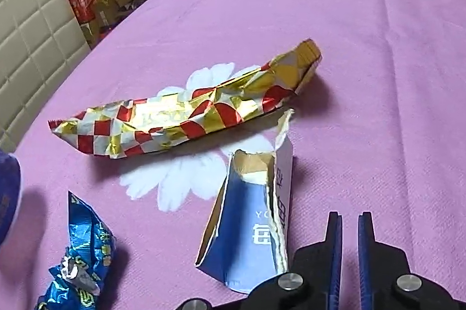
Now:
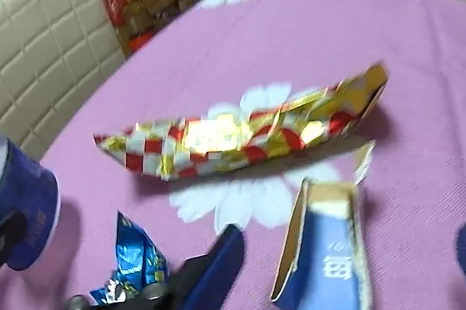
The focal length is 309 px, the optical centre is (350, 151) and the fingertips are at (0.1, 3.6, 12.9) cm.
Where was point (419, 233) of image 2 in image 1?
[349, 198]
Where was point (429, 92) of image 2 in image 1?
[373, 62]
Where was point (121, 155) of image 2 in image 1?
[73, 138]
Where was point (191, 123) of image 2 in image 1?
[138, 105]
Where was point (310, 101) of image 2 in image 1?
[244, 78]
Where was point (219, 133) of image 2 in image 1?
[163, 112]
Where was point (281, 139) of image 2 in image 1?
[216, 115]
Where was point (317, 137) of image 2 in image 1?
[252, 111]
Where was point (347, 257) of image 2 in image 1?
[270, 224]
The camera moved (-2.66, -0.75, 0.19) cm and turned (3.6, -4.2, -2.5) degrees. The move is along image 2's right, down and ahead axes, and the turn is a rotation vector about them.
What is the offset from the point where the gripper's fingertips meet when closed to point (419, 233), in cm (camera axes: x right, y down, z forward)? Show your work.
In image 1: (349, 198)
Lens distortion: small
Without the rotation = (349, 198) rotated by (-3.6, 4.2, 2.5) degrees = (369, 219)
Disparity in x = 369 - 419 = -50 px
Pixels from centre = 369 - 350 = 19 px
Depth = (focal length * move right - pixels from centre * move ahead) / disparity = (309 * (-2.66) - 19 * 0.19) / (-50) = (-821.94 - 3.61) / (-50) = -825.55 / (-50) = 16.5 cm
Right of the camera: about 3.9 cm
Down from the camera: about 4.6 cm
Offset = (right, down, depth) - fingertips = (3.9, 4.6, 16.5) - (0.1, 3.6, 12.9) = (3.8, 1.0, 3.6) cm
Between the fingers? no
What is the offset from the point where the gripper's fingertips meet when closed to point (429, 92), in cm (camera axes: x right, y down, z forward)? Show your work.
In image 1: (373, 62)
Lens distortion: too large to triangulate
Depth: about 24.5 cm
Right of the camera: about 6.5 cm
Down from the camera: about -4.9 cm
Offset = (right, down, depth) - fingertips = (6.5, -4.9, 24.5) - (0.1, 3.6, 12.9) = (6.4, -8.5, 11.6) cm
Between the fingers? no
